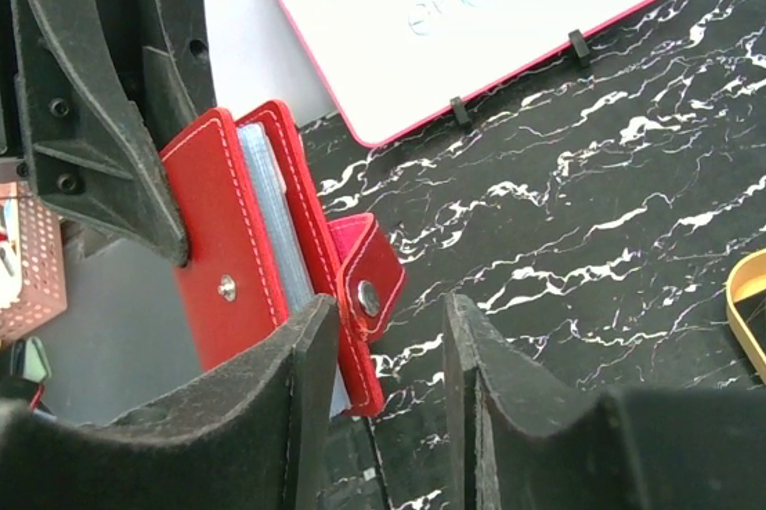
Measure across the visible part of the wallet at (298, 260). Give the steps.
Physical size ≈ 7.8 cm
Edge pixels: (174, 274), (393, 250)
Size in the image = √((393 − 174)² + (274 − 250)²) = 220 px
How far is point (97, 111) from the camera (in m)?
0.201
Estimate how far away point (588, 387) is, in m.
0.490
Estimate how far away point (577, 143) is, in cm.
62.7
